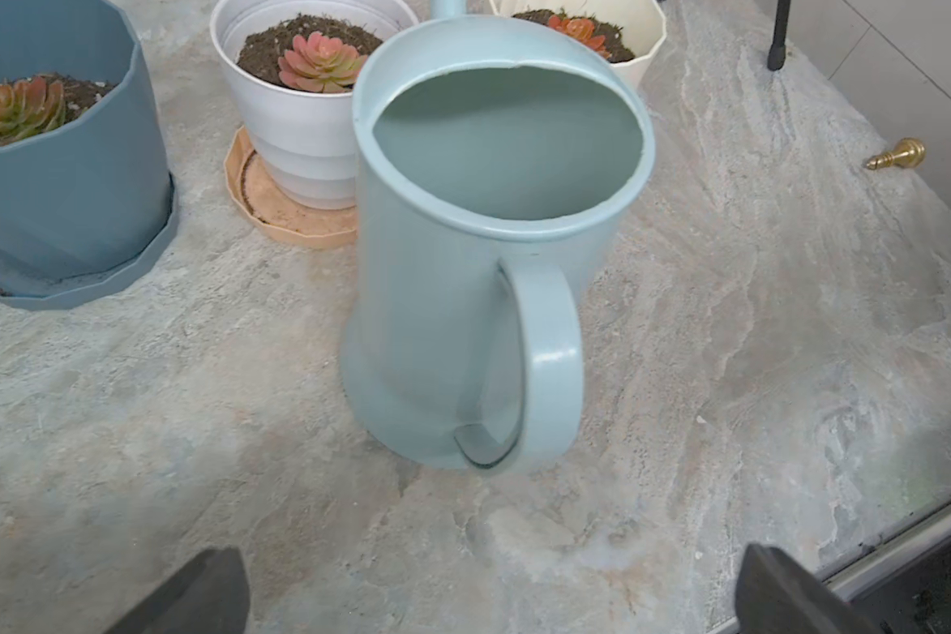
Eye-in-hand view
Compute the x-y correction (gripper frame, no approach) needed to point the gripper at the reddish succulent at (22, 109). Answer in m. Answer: Left by 0.261 metres, up by 0.022 metres
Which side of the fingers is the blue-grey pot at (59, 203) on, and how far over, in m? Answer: Left by 0.227 metres
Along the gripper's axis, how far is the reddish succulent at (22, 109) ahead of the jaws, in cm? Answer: 24.0 centimetres
